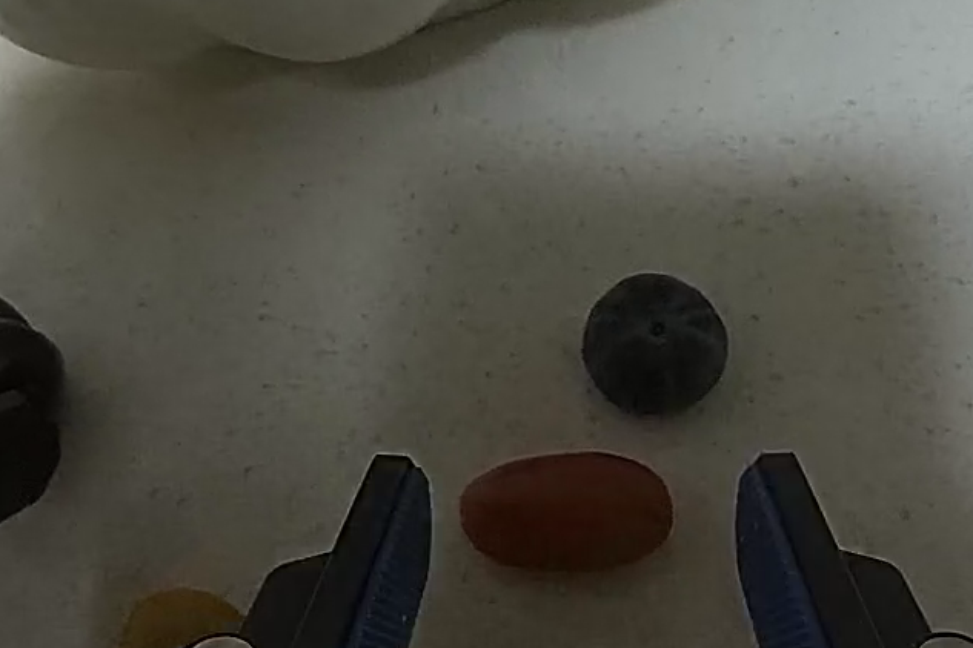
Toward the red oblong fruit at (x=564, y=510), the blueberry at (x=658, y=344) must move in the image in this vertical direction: down.
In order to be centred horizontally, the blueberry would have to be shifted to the left.
